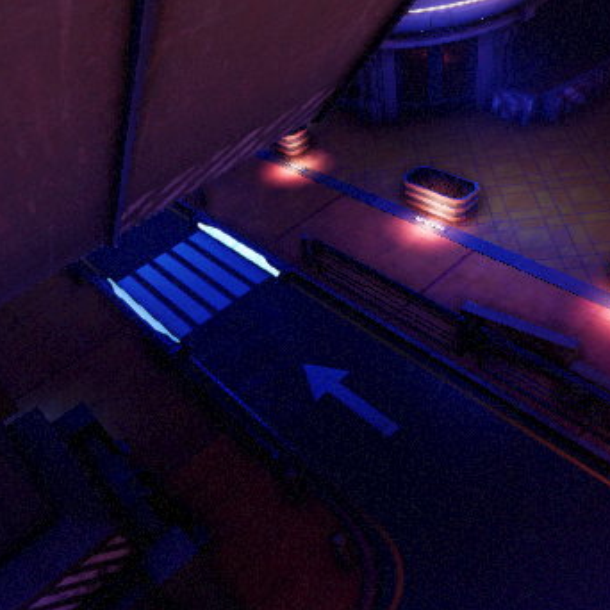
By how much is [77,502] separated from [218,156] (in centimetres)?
517

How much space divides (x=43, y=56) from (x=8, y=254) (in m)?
2.14

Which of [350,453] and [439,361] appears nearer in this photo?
[350,453]

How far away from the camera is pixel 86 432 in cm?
1006

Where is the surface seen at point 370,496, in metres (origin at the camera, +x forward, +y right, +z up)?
(11.34, 1.26, -3.80)

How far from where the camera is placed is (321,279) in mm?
16005

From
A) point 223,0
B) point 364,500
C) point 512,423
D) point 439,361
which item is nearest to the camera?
point 223,0

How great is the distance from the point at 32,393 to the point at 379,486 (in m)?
9.25

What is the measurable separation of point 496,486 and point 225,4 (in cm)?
1041

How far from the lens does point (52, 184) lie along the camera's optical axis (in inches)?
139

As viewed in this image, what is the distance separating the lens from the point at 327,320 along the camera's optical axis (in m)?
15.1

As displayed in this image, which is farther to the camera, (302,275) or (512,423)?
(302,275)

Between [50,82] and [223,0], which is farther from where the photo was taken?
[223,0]

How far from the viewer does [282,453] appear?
12122 millimetres

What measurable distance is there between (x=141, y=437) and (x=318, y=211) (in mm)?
9151

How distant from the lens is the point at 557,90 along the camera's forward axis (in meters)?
19.6

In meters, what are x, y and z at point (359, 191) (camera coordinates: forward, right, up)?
(18.80, 1.72, 3.70)

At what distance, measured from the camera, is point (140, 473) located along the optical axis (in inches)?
368

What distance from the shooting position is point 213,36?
321 centimetres

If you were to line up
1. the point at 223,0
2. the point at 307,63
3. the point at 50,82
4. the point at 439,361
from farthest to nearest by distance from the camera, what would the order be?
1. the point at 439,361
2. the point at 307,63
3. the point at 223,0
4. the point at 50,82

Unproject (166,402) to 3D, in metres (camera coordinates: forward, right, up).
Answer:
(13.66, -3.39, -2.36)

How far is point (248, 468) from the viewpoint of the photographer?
472 inches

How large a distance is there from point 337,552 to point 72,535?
449 centimetres
